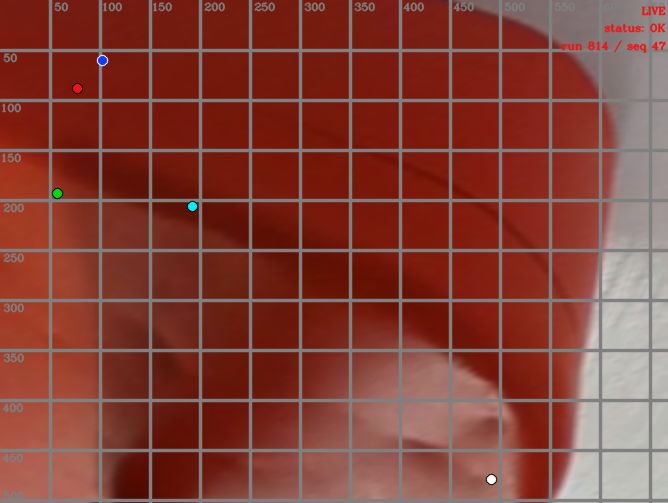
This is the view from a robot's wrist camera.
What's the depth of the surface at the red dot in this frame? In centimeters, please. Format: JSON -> {"result_cm": 7.3}
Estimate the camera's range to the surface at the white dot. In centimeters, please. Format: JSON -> {"result_cm": 6.9}
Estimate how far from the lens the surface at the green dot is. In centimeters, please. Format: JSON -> {"result_cm": 7.0}
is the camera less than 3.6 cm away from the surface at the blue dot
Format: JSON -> {"result": false}
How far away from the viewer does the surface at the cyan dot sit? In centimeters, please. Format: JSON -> {"result_cm": 6.6}
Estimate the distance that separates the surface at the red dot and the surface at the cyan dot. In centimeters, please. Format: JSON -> {"result_cm": 1.9}
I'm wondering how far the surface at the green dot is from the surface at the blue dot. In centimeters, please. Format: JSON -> {"result_cm": 1.7}
